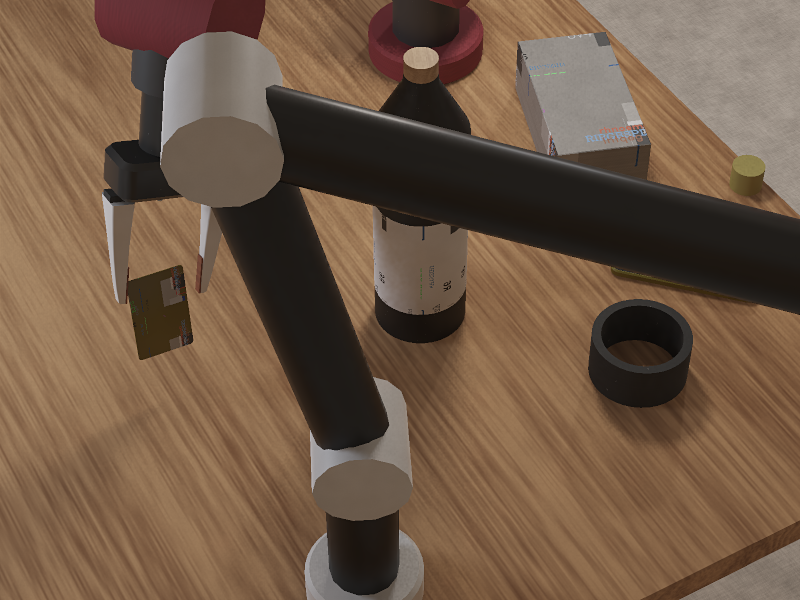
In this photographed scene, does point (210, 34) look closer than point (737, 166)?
Yes

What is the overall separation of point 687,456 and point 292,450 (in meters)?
0.36

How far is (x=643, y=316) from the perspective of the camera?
167.9 cm

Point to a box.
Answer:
[581,103]

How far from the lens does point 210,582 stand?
151.5cm

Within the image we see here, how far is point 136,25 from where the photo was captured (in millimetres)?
1446

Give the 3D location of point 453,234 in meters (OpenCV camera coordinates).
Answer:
(0.048, -0.059, 1.613)

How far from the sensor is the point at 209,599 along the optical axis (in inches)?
59.17

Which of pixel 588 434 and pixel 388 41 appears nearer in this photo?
pixel 588 434

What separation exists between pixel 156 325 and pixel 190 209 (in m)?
0.24

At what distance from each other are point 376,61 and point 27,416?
0.59 metres

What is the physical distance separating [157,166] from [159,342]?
0.19 meters

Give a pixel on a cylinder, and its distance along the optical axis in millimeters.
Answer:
[747,175], 1823 millimeters

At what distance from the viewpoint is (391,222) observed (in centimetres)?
159.9

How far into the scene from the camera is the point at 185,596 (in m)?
1.50

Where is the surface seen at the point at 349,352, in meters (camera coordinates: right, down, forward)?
(-0.036, 0.037, 1.265)

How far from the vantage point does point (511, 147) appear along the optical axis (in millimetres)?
1116

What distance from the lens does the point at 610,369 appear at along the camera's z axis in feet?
5.33

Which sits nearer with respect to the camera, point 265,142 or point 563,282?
point 265,142
